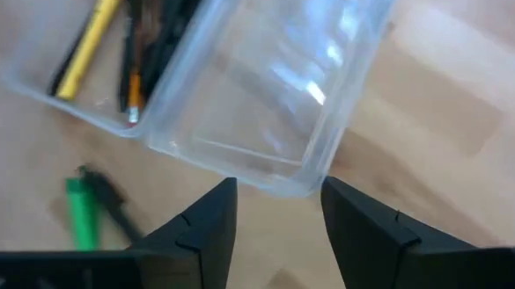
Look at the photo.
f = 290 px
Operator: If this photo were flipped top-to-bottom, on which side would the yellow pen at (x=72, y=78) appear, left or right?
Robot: left
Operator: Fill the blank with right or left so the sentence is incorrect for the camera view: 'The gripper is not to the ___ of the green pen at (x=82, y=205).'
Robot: right
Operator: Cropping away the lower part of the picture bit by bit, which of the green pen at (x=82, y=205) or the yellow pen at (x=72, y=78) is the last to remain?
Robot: the yellow pen
